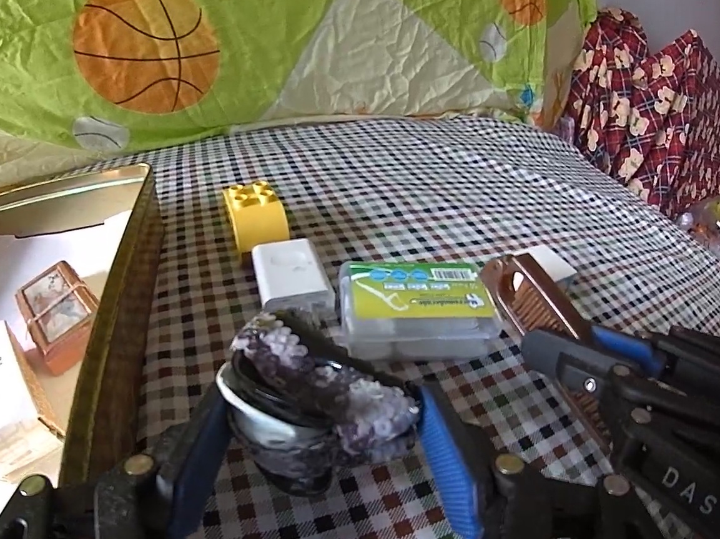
width of the yellow block at x=257, y=214? Roughly is fine.

3 cm

What's the as-the-crow-flies distance from the gold tin tray at x=101, y=437 to the yellow block at x=257, y=214? Roughly is fine.

15 cm

